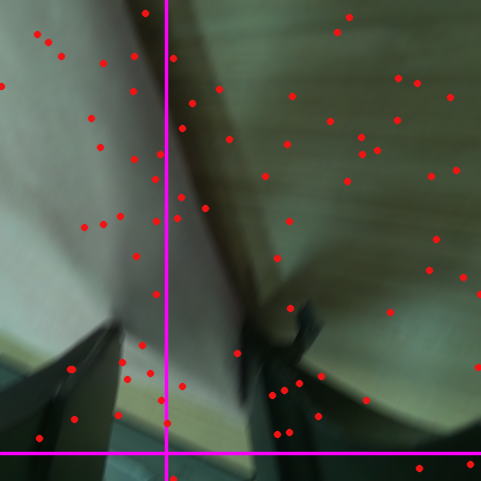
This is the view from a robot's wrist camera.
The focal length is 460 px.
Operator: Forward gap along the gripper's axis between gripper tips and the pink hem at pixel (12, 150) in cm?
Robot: 1.9 cm
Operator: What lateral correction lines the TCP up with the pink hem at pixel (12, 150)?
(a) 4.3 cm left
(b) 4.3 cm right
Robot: a
